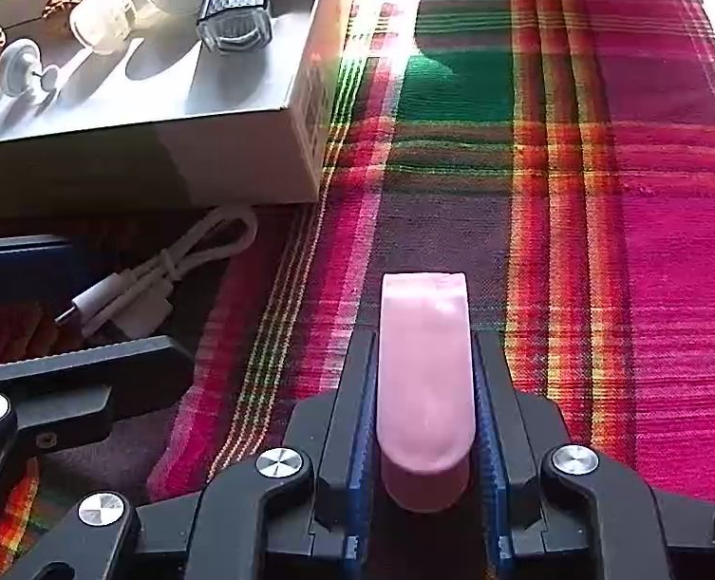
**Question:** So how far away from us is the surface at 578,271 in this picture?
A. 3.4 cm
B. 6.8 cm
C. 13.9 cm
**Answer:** C. 13.9 cm

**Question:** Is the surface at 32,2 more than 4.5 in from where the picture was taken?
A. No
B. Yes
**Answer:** B. Yes

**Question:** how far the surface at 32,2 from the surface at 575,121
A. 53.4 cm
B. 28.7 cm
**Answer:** B. 28.7 cm

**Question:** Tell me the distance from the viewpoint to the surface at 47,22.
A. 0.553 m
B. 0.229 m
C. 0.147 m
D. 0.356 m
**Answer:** B. 0.229 m

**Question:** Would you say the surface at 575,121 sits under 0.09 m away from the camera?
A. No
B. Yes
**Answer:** A. No

